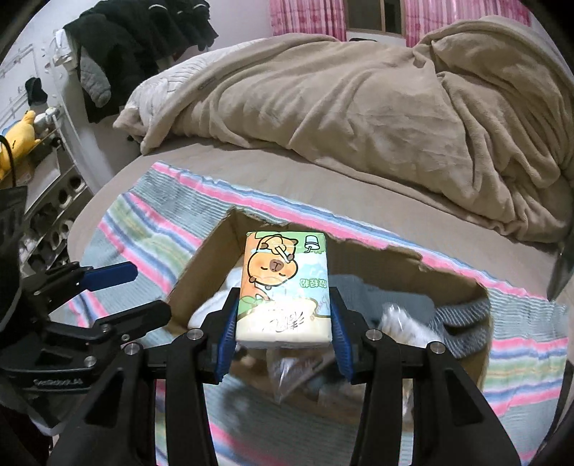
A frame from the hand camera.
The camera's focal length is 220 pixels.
Operator: Bucketing x into two bins where bin 0 is the right half, which does the part of the striped cloth at x=156, y=225 fall in, column 0 or column 1?
Robot: Column 1
Operator: If this photo were printed on thin paper and viewed from the front, which side would the cardboard box at x=393, y=269 be on, right or left?
Robot: Right
